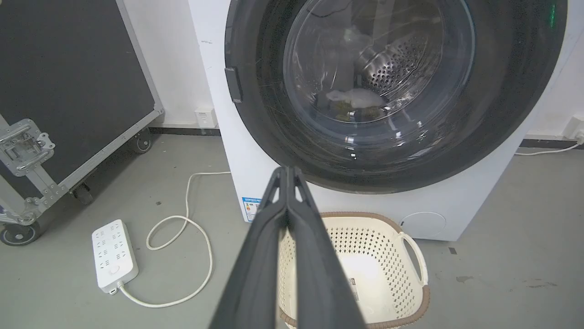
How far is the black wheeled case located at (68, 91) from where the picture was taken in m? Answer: 0.702 metres
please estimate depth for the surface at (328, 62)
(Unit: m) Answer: 0.417 metres
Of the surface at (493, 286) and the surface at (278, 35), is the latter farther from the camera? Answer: nope
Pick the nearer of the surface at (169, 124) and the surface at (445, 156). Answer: the surface at (445, 156)
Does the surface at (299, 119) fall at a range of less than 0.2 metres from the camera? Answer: nope
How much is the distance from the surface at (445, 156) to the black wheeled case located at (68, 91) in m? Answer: 1.077 metres
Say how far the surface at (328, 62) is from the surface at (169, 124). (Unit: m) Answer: 1.103 metres
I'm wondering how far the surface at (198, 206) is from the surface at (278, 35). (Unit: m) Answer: 0.662 metres
